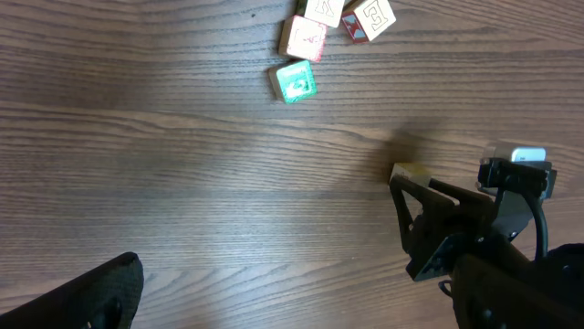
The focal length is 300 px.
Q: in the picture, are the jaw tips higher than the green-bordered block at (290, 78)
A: No.
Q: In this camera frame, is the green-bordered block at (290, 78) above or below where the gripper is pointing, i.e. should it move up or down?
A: Go up to aim at the green-bordered block at (290, 78).
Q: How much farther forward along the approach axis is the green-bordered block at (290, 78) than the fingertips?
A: 7.1 inches along the approach axis.
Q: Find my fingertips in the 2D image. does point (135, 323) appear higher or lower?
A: Point (135, 323) is lower in the 2D image.
